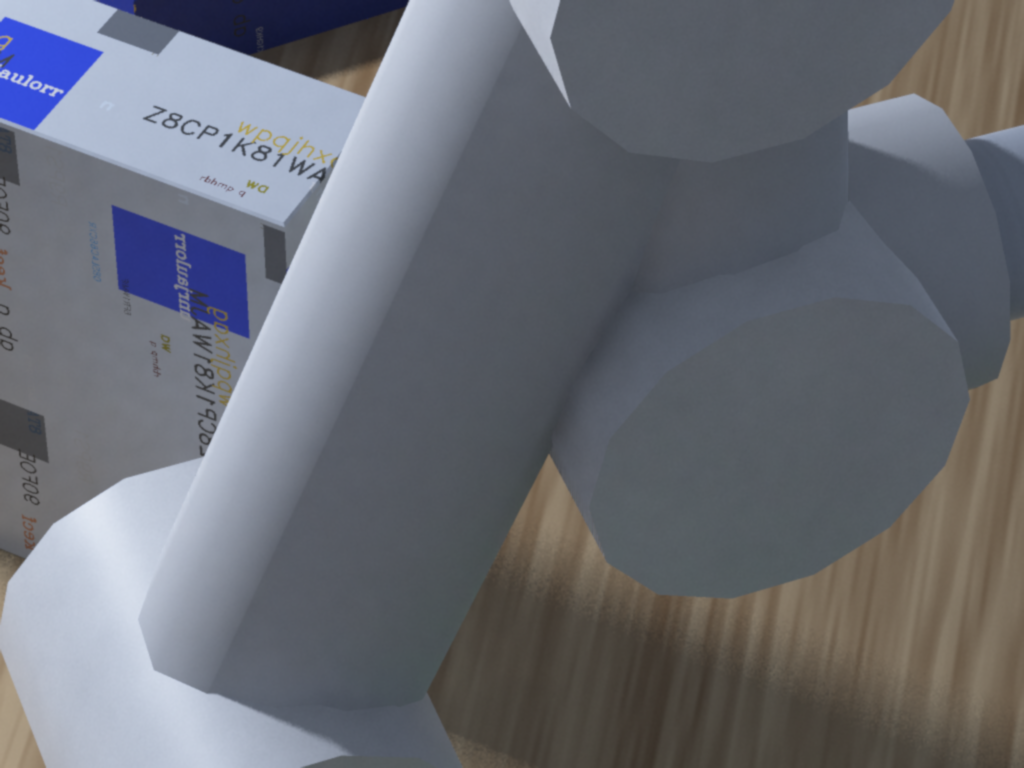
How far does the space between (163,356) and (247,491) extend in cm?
16.3

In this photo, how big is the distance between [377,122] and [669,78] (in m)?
0.091

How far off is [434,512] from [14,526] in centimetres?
29.4

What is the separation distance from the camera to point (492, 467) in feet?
3.375

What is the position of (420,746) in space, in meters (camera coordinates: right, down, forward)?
(-0.023, 0.093, 1.075)

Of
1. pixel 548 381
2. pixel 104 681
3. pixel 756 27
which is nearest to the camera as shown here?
pixel 756 27

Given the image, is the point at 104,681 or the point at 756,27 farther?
the point at 104,681

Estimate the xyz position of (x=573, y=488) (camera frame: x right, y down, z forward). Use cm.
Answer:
(1.5, 2.6, 104.5)

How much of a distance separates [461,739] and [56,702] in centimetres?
18.3

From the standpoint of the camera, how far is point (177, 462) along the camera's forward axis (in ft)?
4.039

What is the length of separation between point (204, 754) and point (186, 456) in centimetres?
18.1

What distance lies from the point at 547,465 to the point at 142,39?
221mm

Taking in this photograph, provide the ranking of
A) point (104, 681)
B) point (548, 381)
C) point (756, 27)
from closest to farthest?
point (756, 27), point (548, 381), point (104, 681)

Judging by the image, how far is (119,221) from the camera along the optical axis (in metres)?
1.170

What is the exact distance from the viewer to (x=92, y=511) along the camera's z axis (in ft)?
3.679

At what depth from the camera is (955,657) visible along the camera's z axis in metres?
1.277

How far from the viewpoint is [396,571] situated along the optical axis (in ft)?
3.420

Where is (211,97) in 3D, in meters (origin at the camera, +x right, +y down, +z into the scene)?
(-0.084, -0.080, 1.173)

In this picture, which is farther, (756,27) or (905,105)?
(905,105)

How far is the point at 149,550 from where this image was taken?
1.106 metres

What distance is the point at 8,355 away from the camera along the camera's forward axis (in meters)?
1.236

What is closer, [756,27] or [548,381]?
[756,27]

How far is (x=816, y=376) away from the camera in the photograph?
1.024m
